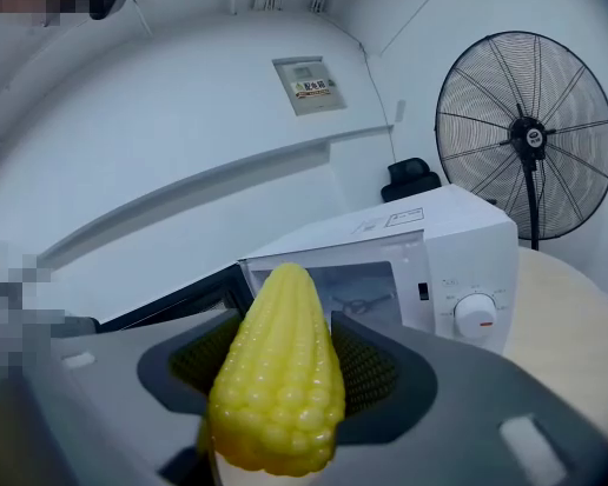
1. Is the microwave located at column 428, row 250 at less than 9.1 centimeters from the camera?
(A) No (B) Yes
A
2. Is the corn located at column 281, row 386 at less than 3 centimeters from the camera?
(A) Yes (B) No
B
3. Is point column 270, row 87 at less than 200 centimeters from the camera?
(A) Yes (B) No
A
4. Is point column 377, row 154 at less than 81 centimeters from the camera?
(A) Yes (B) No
B
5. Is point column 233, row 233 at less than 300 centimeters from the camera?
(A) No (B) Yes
B
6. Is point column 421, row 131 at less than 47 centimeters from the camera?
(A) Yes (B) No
B
